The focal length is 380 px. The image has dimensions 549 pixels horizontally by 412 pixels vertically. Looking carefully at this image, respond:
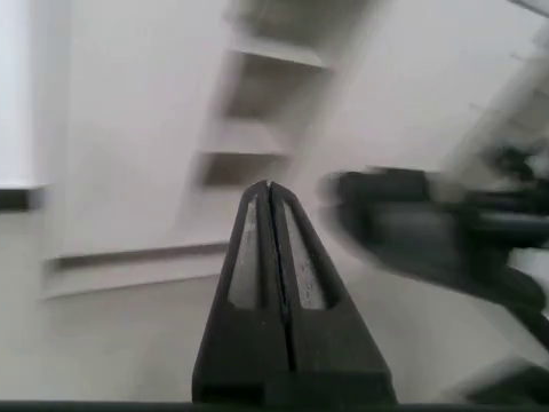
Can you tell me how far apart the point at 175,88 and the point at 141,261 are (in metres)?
0.43

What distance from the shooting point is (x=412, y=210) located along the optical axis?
323 mm

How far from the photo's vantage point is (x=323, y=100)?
0.64 m

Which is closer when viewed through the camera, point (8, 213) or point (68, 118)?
point (68, 118)

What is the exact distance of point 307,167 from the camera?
0.72 metres

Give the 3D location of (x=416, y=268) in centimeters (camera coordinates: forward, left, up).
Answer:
(30.1, -11.0, -4.9)

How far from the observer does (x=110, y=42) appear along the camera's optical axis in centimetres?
40.0

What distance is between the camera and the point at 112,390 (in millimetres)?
618

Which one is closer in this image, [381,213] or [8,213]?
[381,213]

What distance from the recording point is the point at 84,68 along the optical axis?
0.40 m

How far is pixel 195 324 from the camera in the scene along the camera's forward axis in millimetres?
767

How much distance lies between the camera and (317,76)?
2.076ft

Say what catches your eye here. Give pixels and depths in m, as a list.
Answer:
- cabinet (137, 172): 0.552 m

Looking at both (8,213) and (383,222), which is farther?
(8,213)

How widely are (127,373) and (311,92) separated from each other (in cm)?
60.1

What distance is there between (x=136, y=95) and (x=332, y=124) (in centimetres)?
34.8

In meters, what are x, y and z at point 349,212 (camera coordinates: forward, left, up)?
(0.337, -0.065, -0.006)

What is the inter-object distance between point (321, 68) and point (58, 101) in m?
0.41
